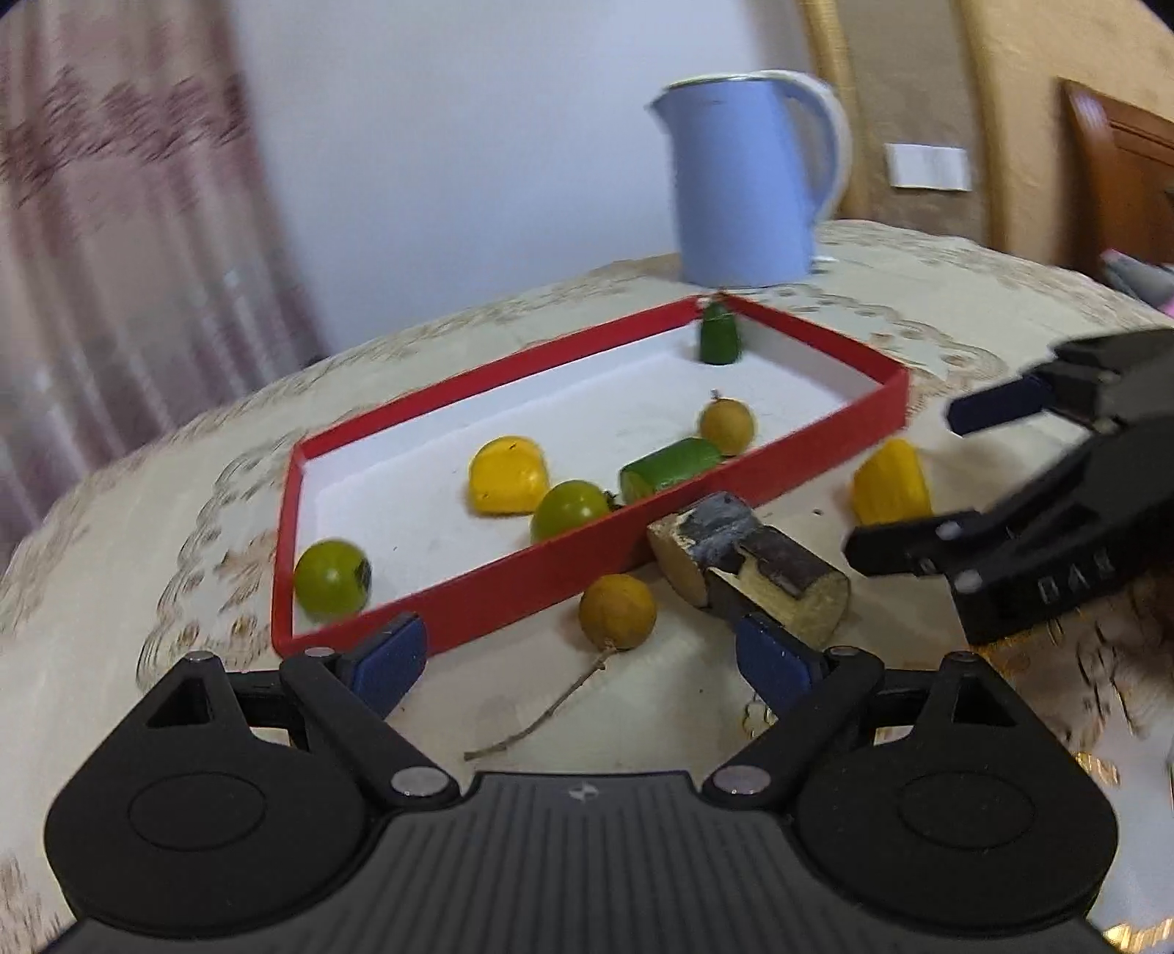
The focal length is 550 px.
If the yellow fruit at <617, 607> were put where the blue kettle is and the blue kettle where the yellow fruit at <617, 607> is, would the blue kettle be moving away from the camera? no
Which item needs a wide doorway for the arm to carry it through, the blue kettle or the yellow fruit at <617, 607>? the blue kettle
When sorting by increasing size, is it an error if the blue kettle comes later than the yellow fruit at <617, 607>? no
If the yellow fruit at <617, 607> tows the green tomato at <332, 574> behind it, which way is the pair heading in the image, left or right? right
Which sideways nudge to the green tomato at <332, 574> is the risky one with the blue kettle nearby, left or right from the camera's view? right
If the items were numbered upward starting from the bottom of the picture, which of the blue kettle or the green tomato at <332, 574> gets the smaller number? the green tomato
